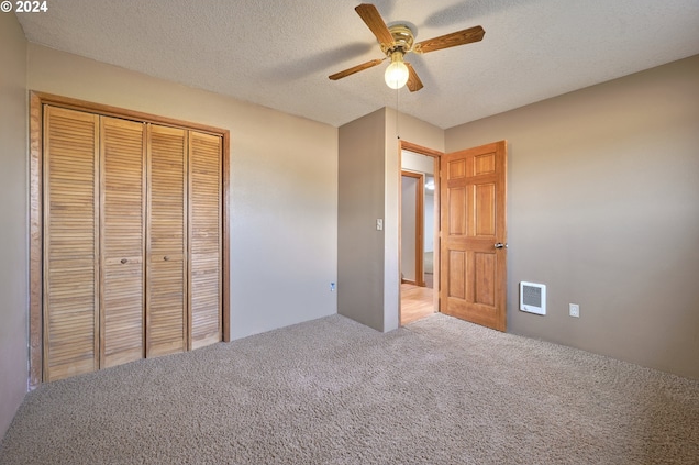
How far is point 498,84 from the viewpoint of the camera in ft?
8.50

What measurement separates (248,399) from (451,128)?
3729mm

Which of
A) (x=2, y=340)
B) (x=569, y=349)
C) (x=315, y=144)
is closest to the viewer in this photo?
(x=2, y=340)

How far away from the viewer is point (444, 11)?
1.73 metres

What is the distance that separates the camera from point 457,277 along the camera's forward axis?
3616mm

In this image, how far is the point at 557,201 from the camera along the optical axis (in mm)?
2864

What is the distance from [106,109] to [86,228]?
38.1 inches

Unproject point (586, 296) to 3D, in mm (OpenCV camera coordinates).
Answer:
(2242, 602, 2681)

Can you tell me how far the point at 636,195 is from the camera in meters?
2.41

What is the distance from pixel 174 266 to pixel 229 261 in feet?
1.58

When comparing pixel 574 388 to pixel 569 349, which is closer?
pixel 574 388

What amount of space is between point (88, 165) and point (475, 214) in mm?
3782

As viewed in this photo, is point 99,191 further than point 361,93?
No

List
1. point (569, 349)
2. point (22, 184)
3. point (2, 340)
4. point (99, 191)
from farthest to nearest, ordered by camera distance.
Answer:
1. point (569, 349)
2. point (99, 191)
3. point (22, 184)
4. point (2, 340)

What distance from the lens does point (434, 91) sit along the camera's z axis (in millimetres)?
2751

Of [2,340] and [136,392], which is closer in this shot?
[2,340]

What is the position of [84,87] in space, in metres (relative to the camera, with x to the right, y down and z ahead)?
(-2.07, -1.13, 2.21)

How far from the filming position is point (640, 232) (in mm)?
2396

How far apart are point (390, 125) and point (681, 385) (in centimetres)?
327

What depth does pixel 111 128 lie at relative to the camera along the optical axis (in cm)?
234

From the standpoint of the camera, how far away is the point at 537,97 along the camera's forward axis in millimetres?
2858

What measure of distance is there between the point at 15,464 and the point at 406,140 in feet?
12.4

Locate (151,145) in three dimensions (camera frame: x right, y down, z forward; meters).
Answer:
(-1.75, -0.77, 2.50)
